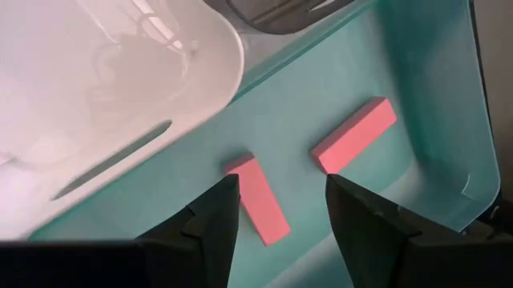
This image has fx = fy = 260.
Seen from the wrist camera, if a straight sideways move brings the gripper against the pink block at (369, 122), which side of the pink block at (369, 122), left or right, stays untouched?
right
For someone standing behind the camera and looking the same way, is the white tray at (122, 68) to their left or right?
left
